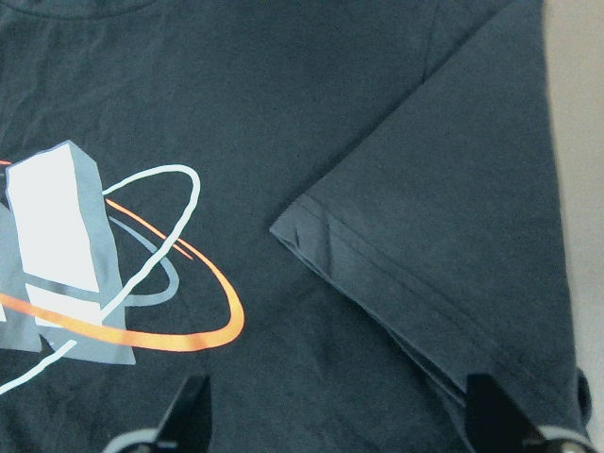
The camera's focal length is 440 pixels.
Give a pixel on the folded-in sleeve, and its distance along the optical axis in cm. Answer can't see it if you can't see it.
[453, 217], 20 cm
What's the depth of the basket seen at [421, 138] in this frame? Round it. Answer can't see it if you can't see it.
can't see it
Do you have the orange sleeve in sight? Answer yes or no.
no
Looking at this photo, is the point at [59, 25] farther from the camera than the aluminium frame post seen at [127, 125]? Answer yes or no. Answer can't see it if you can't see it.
can't see it
